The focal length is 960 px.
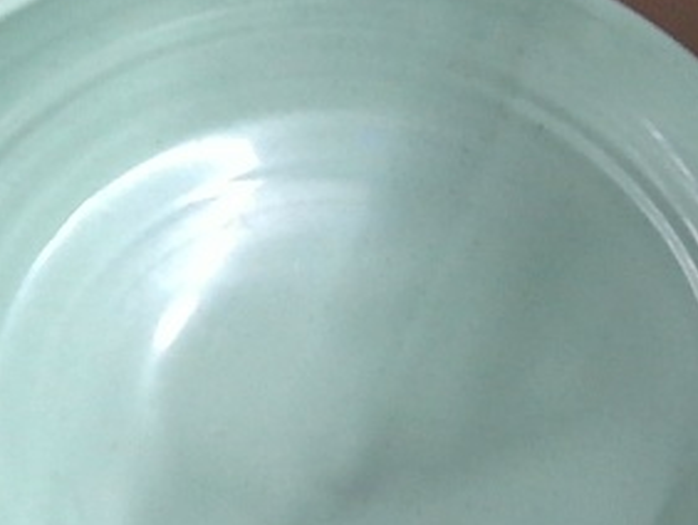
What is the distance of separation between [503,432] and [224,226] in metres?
0.066

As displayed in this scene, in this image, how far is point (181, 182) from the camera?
7.02 inches

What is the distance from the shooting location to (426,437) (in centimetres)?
18.6

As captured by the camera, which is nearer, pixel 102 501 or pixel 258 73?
pixel 258 73

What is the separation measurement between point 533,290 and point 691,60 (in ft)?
0.170

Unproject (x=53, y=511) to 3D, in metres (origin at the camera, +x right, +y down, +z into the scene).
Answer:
(-0.058, 0.049, 0.193)

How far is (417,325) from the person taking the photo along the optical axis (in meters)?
0.181

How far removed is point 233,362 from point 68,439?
3.6 cm

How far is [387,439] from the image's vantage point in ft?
0.611

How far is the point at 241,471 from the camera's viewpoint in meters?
0.189

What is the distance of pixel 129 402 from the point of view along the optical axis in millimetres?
188

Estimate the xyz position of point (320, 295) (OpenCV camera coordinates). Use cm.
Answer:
(-0.5, 0.6, 18.1)

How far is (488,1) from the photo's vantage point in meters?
0.152

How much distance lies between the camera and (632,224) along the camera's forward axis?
172 millimetres

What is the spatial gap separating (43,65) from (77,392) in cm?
6.1

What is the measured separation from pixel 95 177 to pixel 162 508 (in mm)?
65

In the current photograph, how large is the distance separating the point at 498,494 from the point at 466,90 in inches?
3.10

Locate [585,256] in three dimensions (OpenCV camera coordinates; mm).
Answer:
(44, -1, 175)

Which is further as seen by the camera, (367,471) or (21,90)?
(367,471)

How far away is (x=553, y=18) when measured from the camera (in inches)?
5.92

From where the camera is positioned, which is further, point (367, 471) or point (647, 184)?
point (367, 471)
